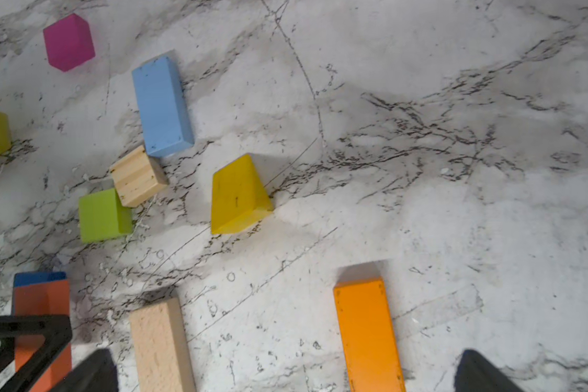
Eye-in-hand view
Would a small leftward step of the gripper, as seen by the wrist camera, shrink its side-to-side gap to the magenta cube at pixel <66, 36>? yes
If the light blue brick at pixel <157, 77> were mistakenly moved to exactly where the magenta cube at pixel <66, 36> is, would it shift to the right or left? left
